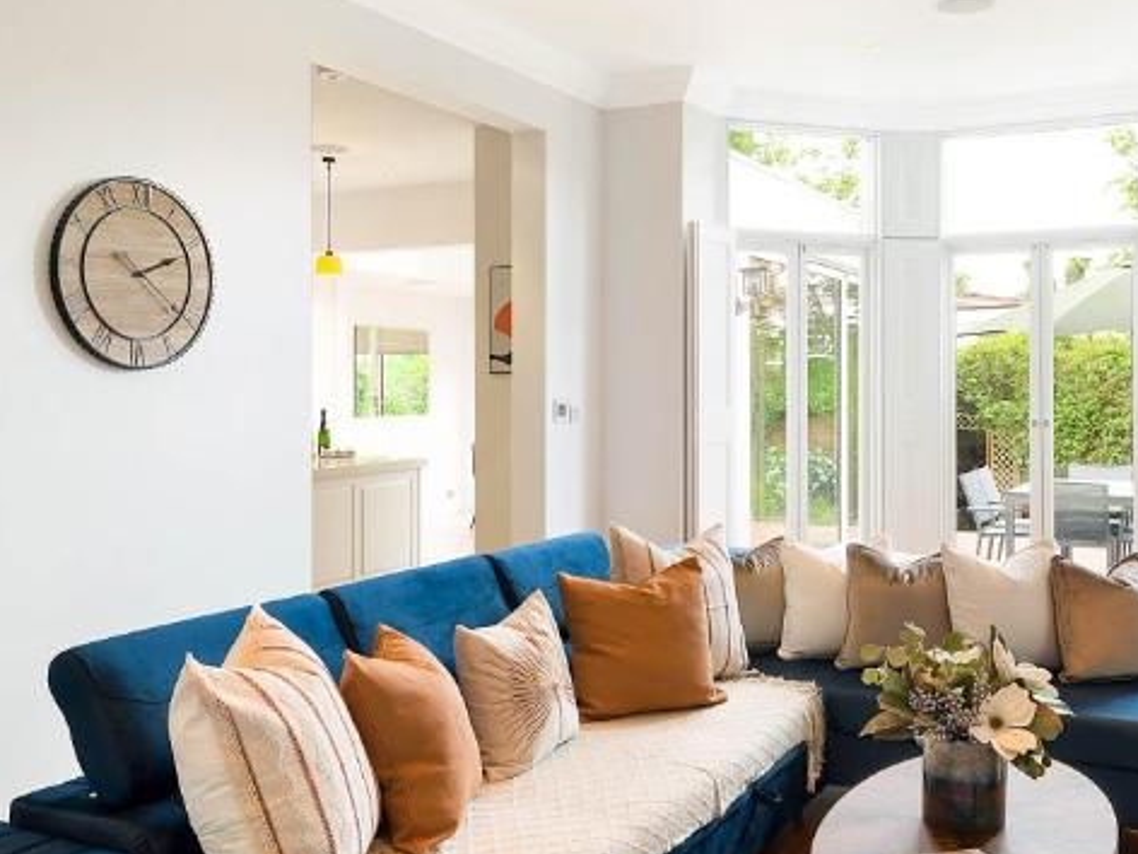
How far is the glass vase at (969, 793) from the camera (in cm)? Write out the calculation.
Endpoints: (964, 739), (964, 847)
Actual size ≈ 22.6 cm
Size in the image = 847 − 739 = 108 px
Focal length ≈ 1220 px
Distance from the camera = focal length × actual size / size in the image = 1220 × 22.6 / 108 = 255.3 cm
